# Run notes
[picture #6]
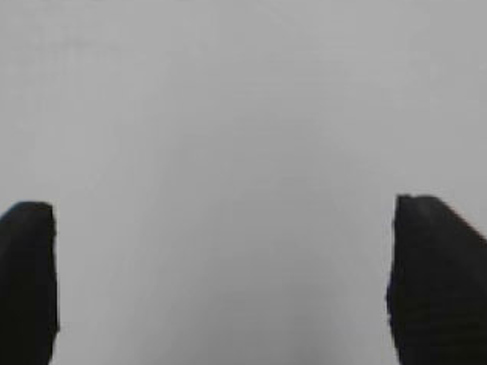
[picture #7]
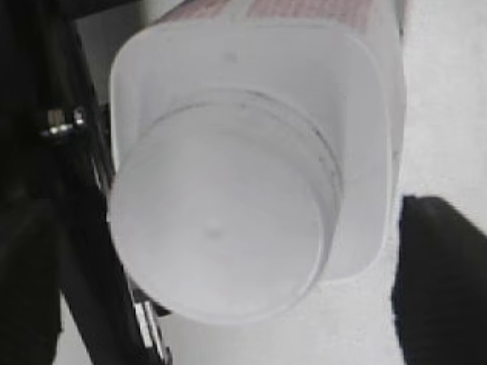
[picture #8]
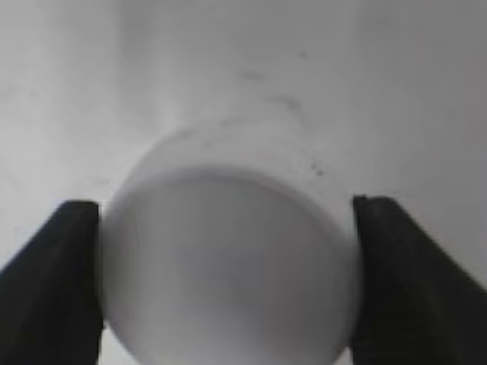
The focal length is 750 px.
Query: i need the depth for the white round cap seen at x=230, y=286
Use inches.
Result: 4.2 in
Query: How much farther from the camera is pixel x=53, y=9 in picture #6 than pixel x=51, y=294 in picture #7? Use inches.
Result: 12.8 in
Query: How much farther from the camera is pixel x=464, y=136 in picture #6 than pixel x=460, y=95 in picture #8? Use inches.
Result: 11.1 in
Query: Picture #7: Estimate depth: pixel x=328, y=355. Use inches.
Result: 11.7 in
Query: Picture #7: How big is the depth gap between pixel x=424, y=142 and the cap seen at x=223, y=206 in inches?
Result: 4.8 in
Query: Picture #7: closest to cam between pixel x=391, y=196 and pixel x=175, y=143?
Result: Pixel x=175, y=143
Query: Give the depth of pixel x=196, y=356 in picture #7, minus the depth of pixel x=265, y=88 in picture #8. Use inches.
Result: 6.4 in
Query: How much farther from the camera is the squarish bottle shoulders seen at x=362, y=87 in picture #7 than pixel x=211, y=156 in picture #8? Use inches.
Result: 1.4 in
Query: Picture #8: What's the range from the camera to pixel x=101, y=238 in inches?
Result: 4.3 in
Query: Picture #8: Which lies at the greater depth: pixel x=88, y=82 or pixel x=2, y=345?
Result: Pixel x=88, y=82
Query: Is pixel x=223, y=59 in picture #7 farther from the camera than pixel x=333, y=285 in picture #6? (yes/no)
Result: No
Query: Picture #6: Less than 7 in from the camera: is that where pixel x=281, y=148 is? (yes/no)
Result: No
